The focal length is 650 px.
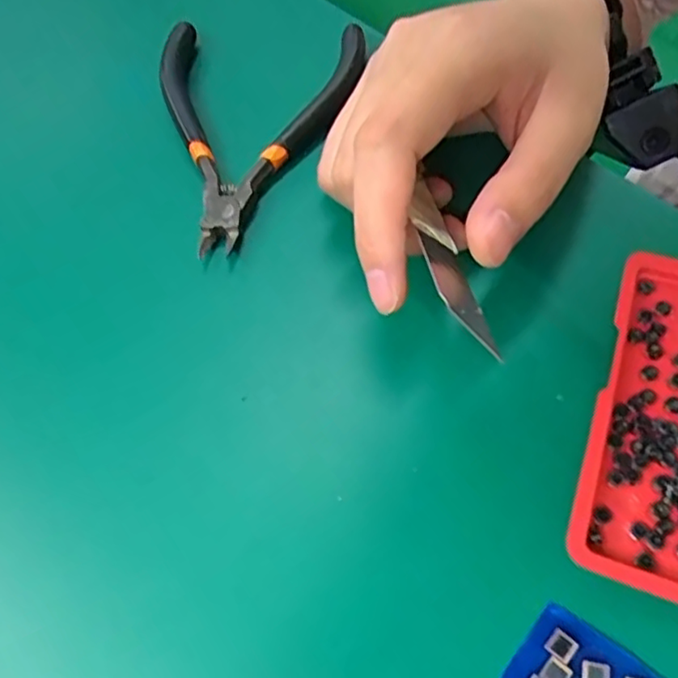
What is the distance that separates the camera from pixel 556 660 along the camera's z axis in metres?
0.155

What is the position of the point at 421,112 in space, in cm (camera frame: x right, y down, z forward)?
(2.2, -5.9, 16.7)

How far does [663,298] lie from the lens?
202 mm

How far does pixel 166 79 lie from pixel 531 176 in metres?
0.146

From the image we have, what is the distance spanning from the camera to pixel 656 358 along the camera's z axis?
193 millimetres

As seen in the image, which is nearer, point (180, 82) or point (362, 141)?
point (362, 141)

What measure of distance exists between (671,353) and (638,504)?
1.91 inches

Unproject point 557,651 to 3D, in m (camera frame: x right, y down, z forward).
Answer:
(0.053, 0.076, 0.156)

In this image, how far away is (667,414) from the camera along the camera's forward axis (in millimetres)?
185

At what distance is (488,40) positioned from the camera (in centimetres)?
17.7

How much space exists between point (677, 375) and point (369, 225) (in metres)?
0.102

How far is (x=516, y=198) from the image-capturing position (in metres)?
0.177

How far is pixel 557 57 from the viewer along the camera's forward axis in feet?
0.618

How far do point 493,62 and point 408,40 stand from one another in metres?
0.027

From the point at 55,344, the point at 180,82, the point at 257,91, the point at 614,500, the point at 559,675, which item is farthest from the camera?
the point at 55,344

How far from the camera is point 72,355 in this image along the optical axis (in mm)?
351

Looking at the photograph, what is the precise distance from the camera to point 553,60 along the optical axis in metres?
0.188

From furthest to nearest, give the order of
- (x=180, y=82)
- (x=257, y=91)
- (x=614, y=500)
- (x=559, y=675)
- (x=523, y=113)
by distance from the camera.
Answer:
(x=257, y=91), (x=180, y=82), (x=523, y=113), (x=614, y=500), (x=559, y=675)

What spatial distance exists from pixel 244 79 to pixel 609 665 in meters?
0.265

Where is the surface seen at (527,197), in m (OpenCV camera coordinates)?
(0.052, -0.039, 0.178)

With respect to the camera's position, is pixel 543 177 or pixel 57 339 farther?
pixel 57 339

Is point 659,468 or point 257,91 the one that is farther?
point 257,91
